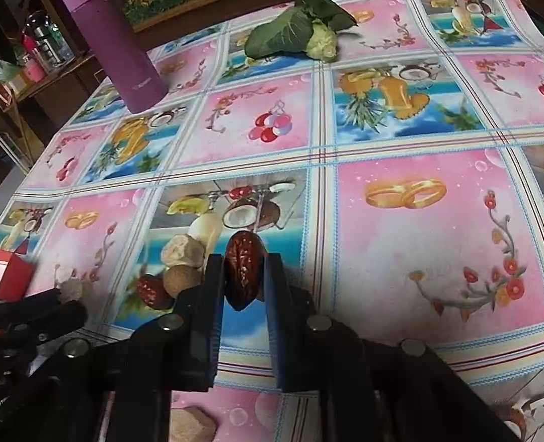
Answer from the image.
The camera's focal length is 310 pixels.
point (184, 93) or point (453, 273) nearer to camera
Reply in plain English.
Point (453, 273) is closer.
Tell me how far into the scene point (382, 101) sits, measured from the camera. Reply in plain English.
That's 24.2 cm.
Could you check if point (361, 98) is closer to the camera than 54 cm? Write 1 for yes and 0 for no.
1
Quick one: depth of point (320, 236)? Reply in plain English.
About 18.3 cm.
Find the distance between point (142, 10) and the camera. Reply in plain English.
It's about 104.1 cm away.
